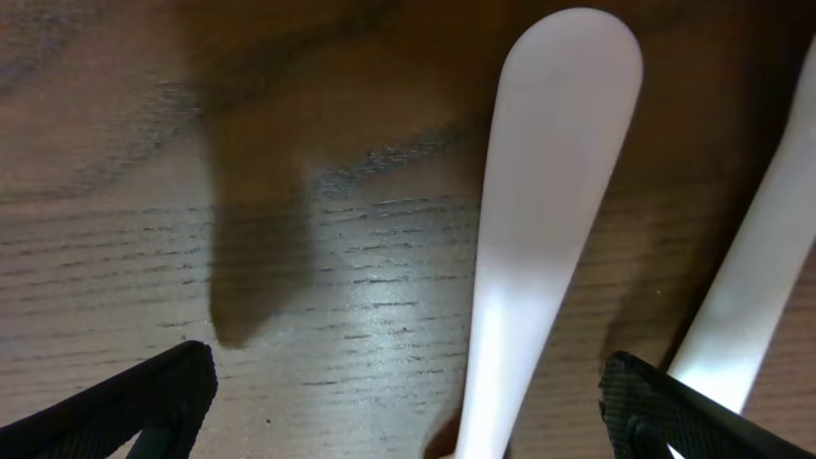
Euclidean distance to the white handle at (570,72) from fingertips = 0.072 metres
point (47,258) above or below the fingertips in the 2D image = above
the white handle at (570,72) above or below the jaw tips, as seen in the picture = above
